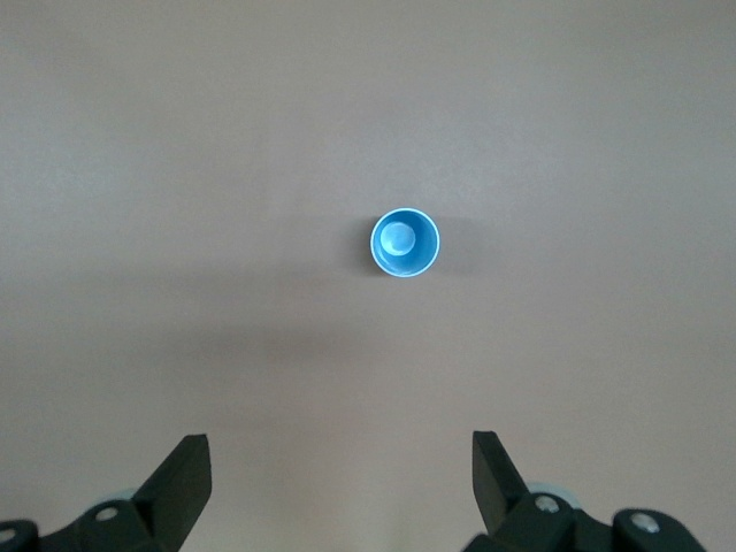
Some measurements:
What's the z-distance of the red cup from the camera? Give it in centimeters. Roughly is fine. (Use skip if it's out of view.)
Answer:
skip
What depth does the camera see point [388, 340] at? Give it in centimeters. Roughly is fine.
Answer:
Roughly 63 cm.
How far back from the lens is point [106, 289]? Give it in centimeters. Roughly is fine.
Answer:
Roughly 62 cm.
